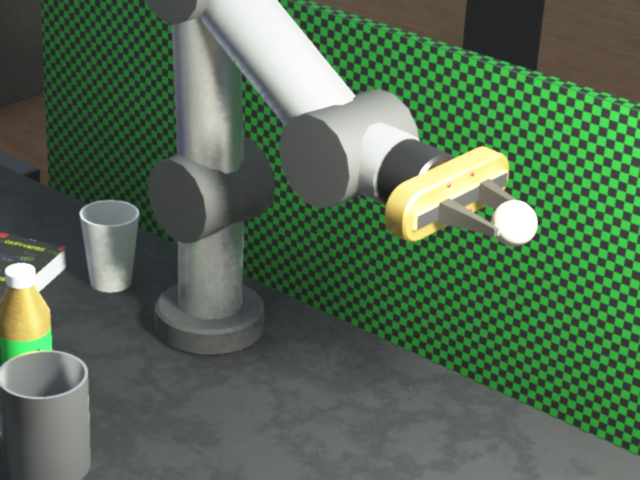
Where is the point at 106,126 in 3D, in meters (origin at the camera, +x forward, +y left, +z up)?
(2.262, 0.322, 0.171)

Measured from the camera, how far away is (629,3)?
16.278 feet

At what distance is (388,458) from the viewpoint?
157.4 centimetres

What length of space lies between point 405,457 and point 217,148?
0.392 meters

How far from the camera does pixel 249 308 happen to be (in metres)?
1.767

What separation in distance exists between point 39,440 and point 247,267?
2.403 feet

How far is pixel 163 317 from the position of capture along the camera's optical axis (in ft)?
5.719

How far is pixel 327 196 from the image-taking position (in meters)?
1.504

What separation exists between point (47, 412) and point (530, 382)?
0.688 m

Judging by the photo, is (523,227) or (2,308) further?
(2,308)

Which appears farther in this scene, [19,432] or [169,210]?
[169,210]

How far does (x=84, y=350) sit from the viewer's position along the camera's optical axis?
68.27 inches

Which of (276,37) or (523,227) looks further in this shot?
(276,37)

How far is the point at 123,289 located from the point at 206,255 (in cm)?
20.2

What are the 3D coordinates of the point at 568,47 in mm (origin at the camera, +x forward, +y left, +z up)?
(4557, -754, 584)

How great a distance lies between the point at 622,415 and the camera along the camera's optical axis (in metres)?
1.818

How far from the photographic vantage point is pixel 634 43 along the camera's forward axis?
4.616 meters
